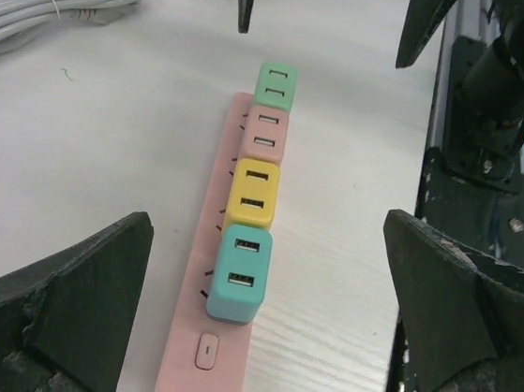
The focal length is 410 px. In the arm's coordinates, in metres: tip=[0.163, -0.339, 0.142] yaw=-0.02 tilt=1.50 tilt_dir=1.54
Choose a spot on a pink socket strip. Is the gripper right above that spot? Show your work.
Pink socket strip: at (204, 358)
Spot straight below the gripper: (251, 274)
Gap right in the image ≈ -0.019 m
Gap up in the image ≈ -0.030 m
Image right, in the arm's axes = (cos(yaw), sin(yaw)) = (cos(-0.02), sin(-0.02)) = (1.000, -0.020)
Image up, in the arm's axes = (-sin(yaw), cos(yaw)) = (0.020, 1.000)
Move = gap right × image right + gap up × image up = -0.019 × (1.000, -0.020) + (-0.030) × (0.020, 1.000) = (-0.020, -0.030) m
New position = tip + move = (0.163, -0.339) + (-0.020, -0.030) = (0.143, -0.369) m
Length of the move = √((-0.020)² + (-0.030)²) = 0.036 m
Lined up (within 0.02 m)? 0.036 ≥ 0.02, so no
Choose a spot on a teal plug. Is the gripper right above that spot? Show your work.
Teal plug: at (235, 298)
Spot straight below the gripper: (251, 274)
Gap right in the image ≈ -0.008 m
Gap up in the image ≈ -0.012 m
Image right, in the arm's axes = (cos(yaw), sin(yaw)) = (cos(-0.02), sin(-0.02)) = (1.000, -0.020)
Image up, in the arm's axes = (-sin(yaw), cos(yaw)) = (0.020, 1.000)
Move = gap right × image right + gap up × image up = -0.008 × (1.000, -0.020) + (-0.012) × (0.020, 1.000) = (-0.008, -0.012) m
New position = tip + move = (0.163, -0.339) + (-0.008, -0.012) = (0.155, -0.351) m
Length of the move = √((-0.008)² + (-0.012)²) = 0.014 m
Lined up (within 0.02 m)? 0.014 < 0.02, so yes
